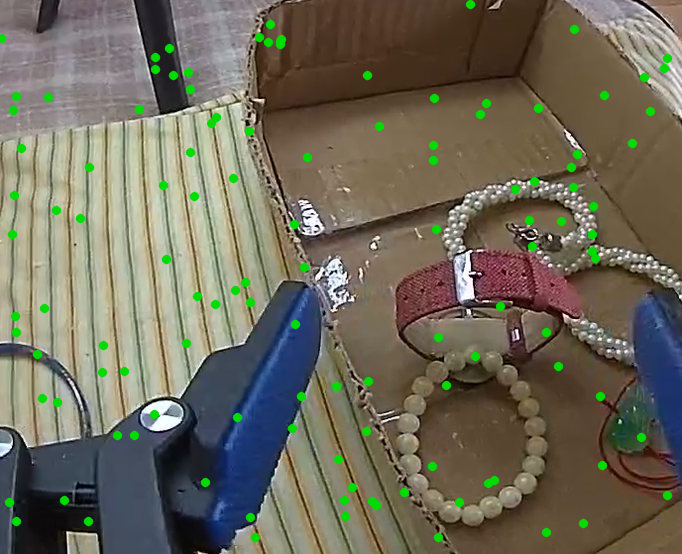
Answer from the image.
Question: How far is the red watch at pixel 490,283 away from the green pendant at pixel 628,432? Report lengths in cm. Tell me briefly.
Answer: Best guess: 8.8 centimetres.

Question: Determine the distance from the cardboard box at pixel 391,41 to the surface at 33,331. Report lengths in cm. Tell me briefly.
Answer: About 21.6 centimetres apart.

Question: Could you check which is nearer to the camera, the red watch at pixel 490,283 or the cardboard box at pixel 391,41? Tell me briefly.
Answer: Pretty sure it's the red watch.

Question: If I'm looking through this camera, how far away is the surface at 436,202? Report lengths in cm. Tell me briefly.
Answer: Its depth is about 27.1 centimetres.

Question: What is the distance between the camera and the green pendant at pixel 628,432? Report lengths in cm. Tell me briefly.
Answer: I'd say 21.2 centimetres.

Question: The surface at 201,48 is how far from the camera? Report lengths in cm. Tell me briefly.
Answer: Estimated at 33.0 centimetres.

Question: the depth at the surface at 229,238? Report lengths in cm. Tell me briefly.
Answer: The surface at 229,238 sits about 26.0 centimetres away.

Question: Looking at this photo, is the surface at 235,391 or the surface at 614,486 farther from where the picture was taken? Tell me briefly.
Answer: The surface at 614,486 is the more distant one.

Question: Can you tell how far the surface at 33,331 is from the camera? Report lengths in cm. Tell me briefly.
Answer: 22.9 centimetres.

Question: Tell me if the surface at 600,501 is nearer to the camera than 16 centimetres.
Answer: Nope.

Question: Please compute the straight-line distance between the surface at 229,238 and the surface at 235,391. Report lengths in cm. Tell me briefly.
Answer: I get 17.5 centimetres.

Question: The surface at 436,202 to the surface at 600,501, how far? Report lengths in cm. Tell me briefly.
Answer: That's roughly 14.7 centimetres.

